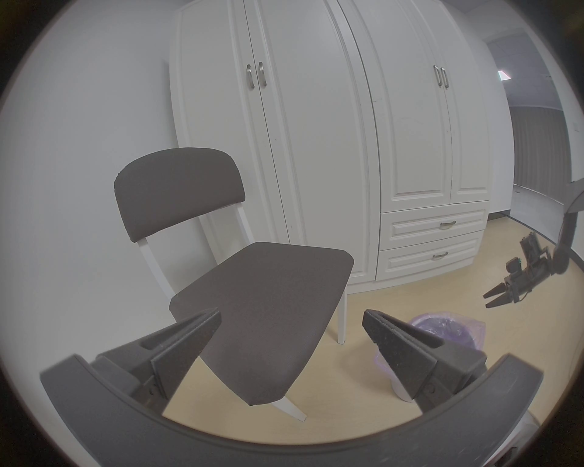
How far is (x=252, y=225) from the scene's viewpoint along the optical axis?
2.184ft

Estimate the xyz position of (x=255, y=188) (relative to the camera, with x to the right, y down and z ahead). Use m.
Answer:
(-0.143, -0.178, 0.601)

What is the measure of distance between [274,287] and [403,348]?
0.296 meters

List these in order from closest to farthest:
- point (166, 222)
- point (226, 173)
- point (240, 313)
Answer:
point (240, 313), point (166, 222), point (226, 173)

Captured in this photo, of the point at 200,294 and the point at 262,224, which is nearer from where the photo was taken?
the point at 200,294

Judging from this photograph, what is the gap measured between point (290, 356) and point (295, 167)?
56.0 cm

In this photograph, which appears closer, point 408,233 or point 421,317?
point 421,317

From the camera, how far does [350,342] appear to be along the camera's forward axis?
1.809 feet

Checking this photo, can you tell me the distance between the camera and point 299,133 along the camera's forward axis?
50.7 centimetres

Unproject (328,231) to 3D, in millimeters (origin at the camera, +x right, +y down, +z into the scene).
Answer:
(154, -11, 654)

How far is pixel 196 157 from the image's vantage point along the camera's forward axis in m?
0.395

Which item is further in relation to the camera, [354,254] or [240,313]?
[354,254]

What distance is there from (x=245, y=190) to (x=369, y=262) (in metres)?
0.646

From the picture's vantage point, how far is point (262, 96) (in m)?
0.456

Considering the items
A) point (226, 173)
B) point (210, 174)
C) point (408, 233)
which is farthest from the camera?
point (408, 233)

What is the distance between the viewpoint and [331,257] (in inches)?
15.79

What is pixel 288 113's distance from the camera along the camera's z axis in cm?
47.9

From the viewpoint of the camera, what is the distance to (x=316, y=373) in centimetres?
46.2

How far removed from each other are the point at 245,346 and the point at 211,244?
0.614m

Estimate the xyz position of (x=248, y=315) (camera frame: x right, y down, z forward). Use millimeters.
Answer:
(-78, 149, 263)

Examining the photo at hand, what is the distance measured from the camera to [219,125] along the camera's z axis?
50.3 centimetres

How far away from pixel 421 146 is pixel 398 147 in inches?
4.67

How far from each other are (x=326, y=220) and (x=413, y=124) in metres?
0.542
